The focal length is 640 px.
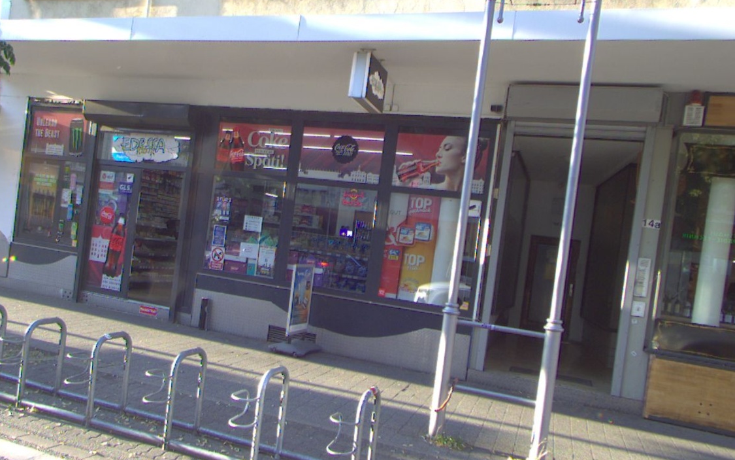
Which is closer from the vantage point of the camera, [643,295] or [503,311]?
[643,295]

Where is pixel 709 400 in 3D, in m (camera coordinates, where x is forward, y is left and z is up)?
(7.64, -3.76, -1.83)

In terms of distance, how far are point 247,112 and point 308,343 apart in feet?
11.2

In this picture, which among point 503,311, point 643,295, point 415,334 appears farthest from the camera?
point 503,311

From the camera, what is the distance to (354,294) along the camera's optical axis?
1014cm

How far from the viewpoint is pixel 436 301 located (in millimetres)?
8675

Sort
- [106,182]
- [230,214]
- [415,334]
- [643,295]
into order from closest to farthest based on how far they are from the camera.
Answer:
[643,295] < [415,334] < [230,214] < [106,182]

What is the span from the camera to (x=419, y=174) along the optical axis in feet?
28.7

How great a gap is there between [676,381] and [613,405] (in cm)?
71

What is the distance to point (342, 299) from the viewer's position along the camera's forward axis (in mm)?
8912

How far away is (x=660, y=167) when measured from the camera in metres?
8.00

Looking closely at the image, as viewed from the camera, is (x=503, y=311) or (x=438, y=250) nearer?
(x=438, y=250)

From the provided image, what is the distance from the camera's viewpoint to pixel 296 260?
9.23 m

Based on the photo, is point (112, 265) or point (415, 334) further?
point (112, 265)

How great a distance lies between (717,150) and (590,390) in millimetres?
2990

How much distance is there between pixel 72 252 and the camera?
10290 mm

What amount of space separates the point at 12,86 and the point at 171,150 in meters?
3.54

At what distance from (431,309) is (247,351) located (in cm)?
249

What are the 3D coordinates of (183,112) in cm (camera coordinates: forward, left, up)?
(943, 276, 169)

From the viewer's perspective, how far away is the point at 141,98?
1009 cm

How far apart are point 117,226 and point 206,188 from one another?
5.85ft

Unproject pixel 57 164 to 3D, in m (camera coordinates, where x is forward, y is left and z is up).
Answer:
(10.46, 5.28, 1.08)

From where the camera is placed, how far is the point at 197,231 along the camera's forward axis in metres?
9.65
